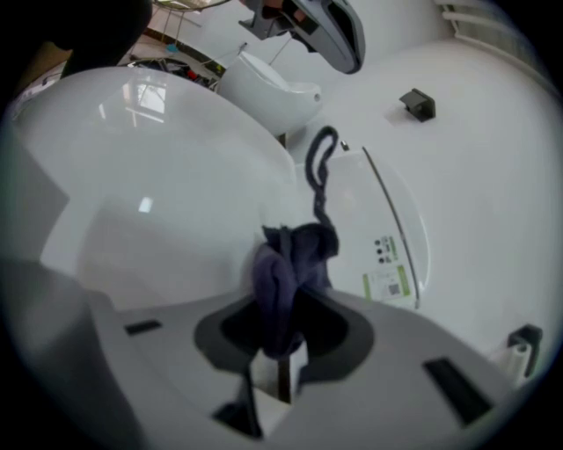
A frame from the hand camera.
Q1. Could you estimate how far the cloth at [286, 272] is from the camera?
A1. About 0.094 m.

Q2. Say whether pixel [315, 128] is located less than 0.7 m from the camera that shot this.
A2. No.

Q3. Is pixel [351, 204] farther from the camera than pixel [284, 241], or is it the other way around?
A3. Pixel [351, 204].

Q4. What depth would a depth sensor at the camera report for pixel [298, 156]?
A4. About 1.009 m.

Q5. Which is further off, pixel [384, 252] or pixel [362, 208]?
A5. Pixel [362, 208].

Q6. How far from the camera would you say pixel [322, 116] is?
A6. About 0.974 m.

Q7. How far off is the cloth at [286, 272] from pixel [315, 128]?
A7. About 1.252 m.

